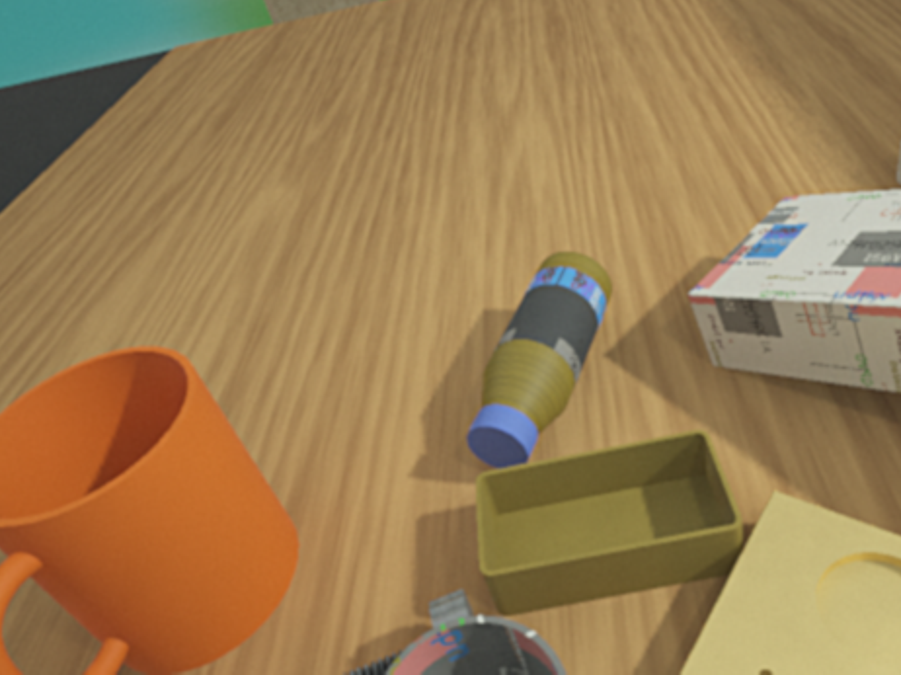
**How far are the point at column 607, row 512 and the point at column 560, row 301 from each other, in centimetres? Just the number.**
11.0

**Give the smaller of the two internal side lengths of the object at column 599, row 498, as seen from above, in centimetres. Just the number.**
4.7

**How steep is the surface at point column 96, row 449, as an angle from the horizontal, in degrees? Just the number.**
90

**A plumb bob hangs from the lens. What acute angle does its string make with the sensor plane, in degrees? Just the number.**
37

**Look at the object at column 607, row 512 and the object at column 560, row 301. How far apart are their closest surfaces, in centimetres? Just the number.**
1.3

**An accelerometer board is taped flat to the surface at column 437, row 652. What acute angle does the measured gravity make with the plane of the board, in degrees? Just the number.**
1

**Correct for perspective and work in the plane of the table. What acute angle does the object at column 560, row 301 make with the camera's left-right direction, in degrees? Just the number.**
66

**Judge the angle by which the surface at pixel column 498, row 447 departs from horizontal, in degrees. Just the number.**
90

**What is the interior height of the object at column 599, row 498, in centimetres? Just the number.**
2.8

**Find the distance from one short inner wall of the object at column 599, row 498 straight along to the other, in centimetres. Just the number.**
9.6

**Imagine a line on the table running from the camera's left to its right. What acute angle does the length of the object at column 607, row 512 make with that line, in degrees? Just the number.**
1

